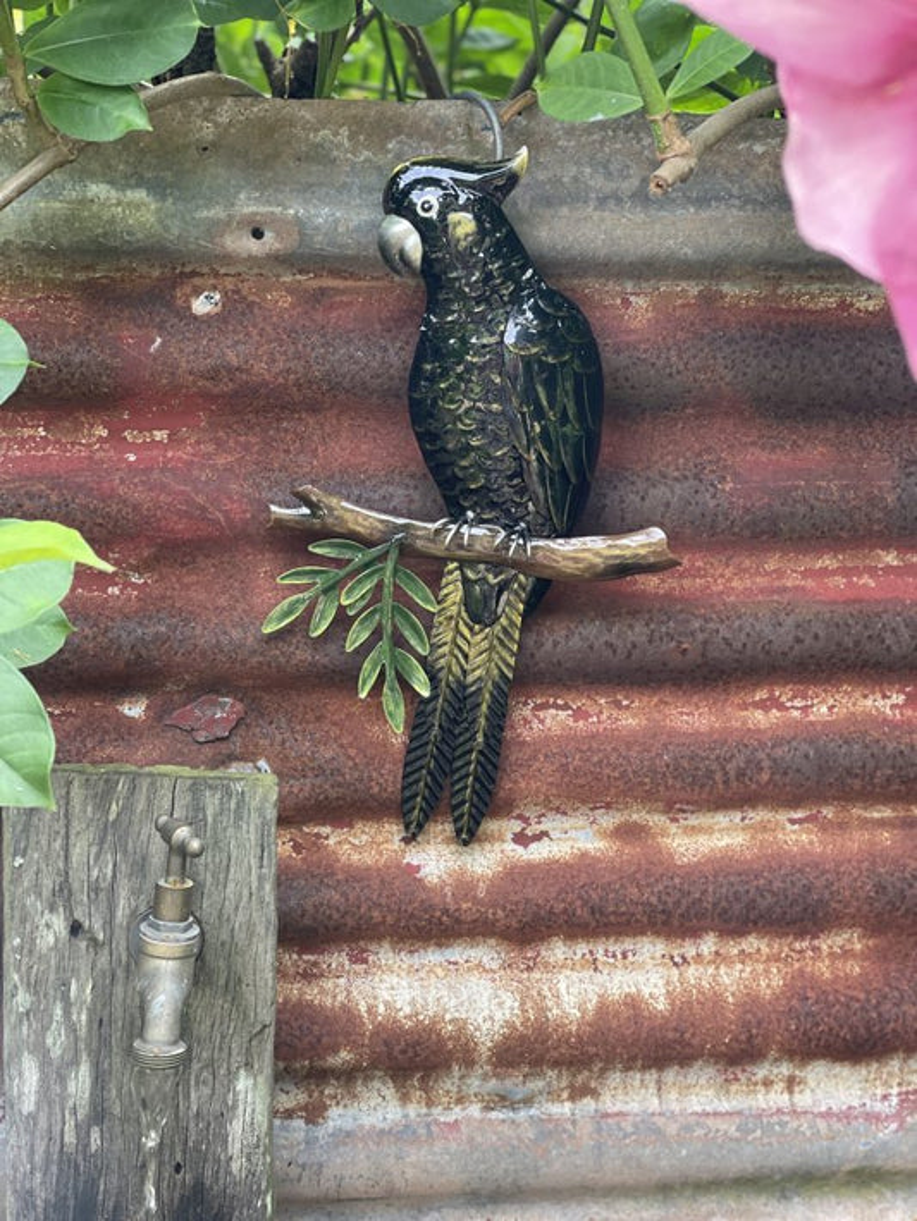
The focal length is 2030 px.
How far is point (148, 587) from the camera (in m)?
1.196
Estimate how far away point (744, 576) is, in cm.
123.8
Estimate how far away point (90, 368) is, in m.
1.188
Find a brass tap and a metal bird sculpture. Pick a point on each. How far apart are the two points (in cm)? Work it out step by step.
Brass tap: at (167, 951), depth ~ 108.6 cm
Metal bird sculpture: at (482, 453), depth ~ 119.9 cm
Offset in the image plane ~ 32.3 cm
Depth offset = 119.9 - 108.6 = 11.3 cm
Total distance = sqrt(offset in the image plane**2 + depth offset**2) = sqrt(32.3**2 + 11.3**2) = 34.2 cm
